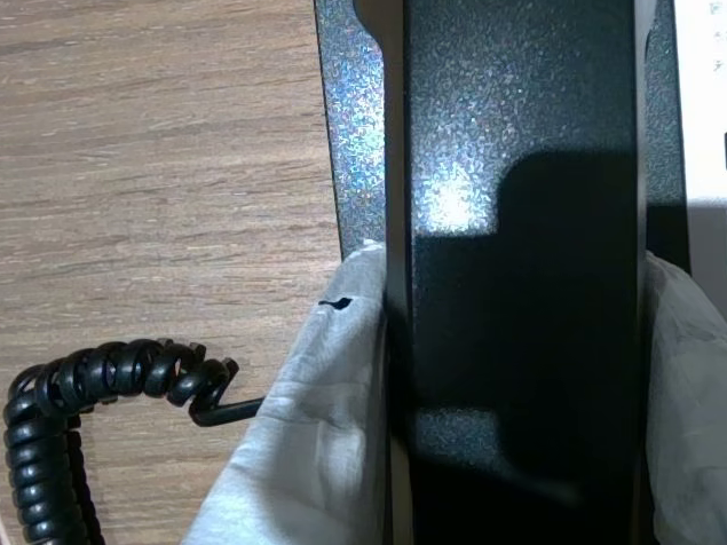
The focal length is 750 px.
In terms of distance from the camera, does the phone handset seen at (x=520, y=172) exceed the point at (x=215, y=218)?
Nope.

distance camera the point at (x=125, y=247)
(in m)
Maybe 0.215 metres.

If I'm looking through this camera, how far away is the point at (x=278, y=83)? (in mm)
The point at (x=278, y=83) sits about 207 millimetres away.

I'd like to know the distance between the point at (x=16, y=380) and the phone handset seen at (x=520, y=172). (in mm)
~162 millimetres

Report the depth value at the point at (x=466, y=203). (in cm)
It's about 11.0 centimetres away.

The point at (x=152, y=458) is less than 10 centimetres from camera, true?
Nope.

